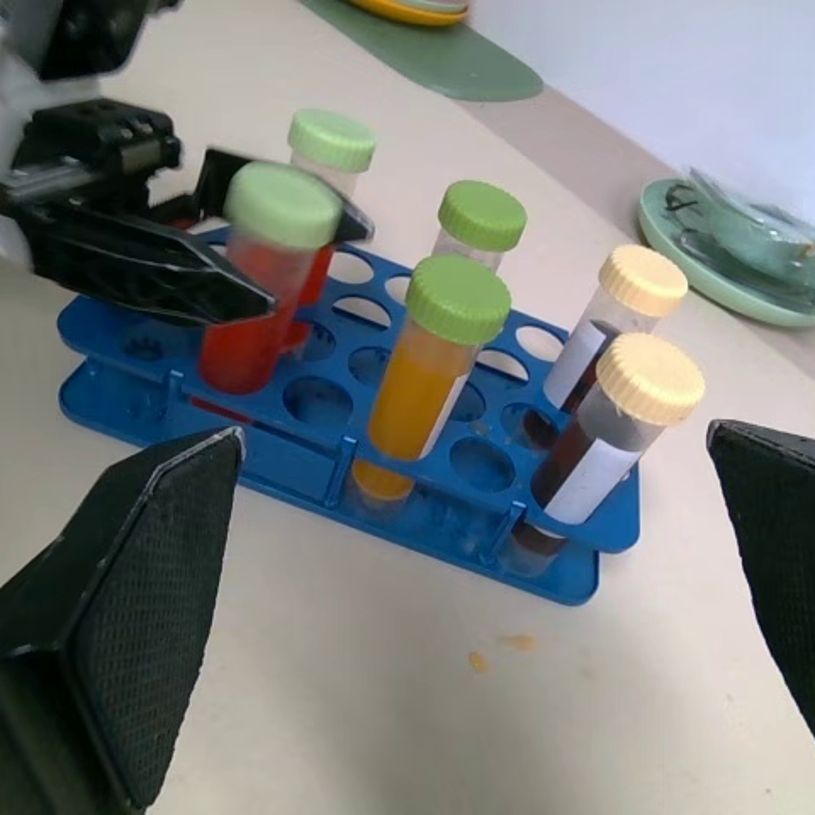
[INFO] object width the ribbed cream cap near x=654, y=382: 0.034 m
